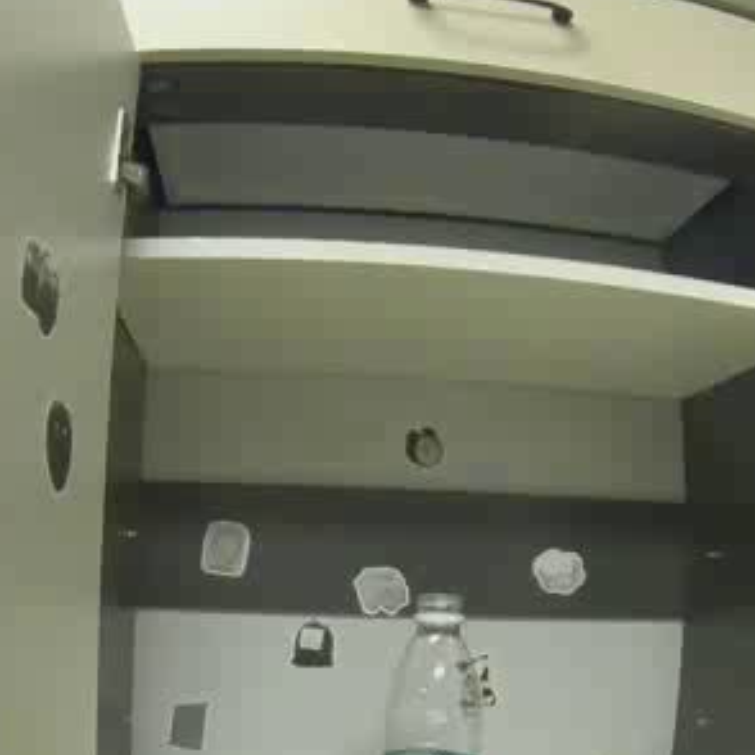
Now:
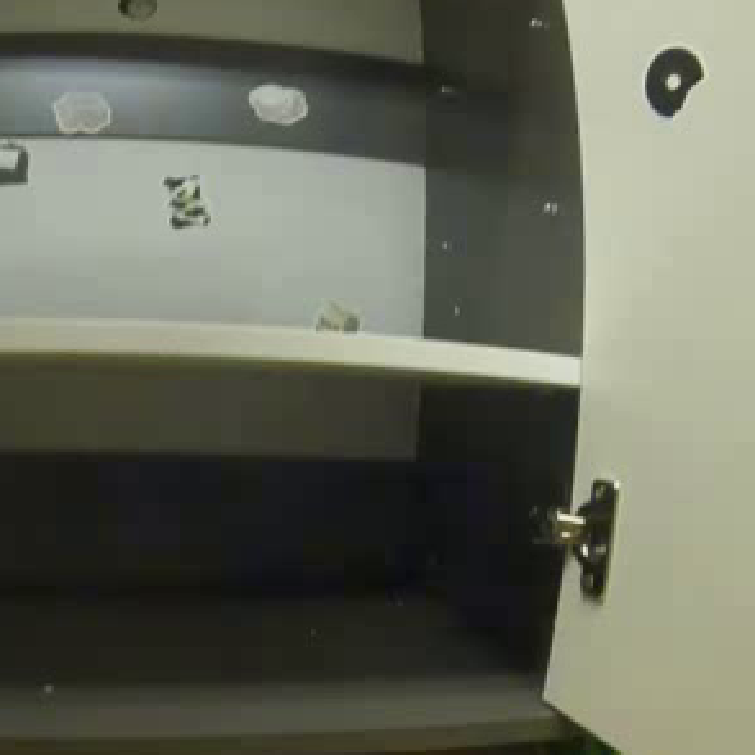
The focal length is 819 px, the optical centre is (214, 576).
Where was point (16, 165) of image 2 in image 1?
[321, 646]
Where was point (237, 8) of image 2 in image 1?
[518, 449]
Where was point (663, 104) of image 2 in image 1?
out of view
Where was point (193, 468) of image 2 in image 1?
out of view
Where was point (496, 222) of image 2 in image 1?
out of view
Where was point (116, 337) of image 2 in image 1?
out of view
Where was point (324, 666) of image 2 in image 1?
out of view
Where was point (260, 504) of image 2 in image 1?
out of view
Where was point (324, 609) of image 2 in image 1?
out of view
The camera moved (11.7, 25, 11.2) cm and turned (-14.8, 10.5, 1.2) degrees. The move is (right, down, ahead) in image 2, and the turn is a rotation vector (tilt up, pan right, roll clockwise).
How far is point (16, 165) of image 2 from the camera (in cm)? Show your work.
Match in image 1: (321, 646)
Lens distortion: too large to triangulate
Depth ≈ 54.7 cm
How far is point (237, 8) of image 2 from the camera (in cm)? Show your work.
Match in image 1: (518, 449)
Lens distortion: too large to triangulate
Depth ≈ 53.7 cm
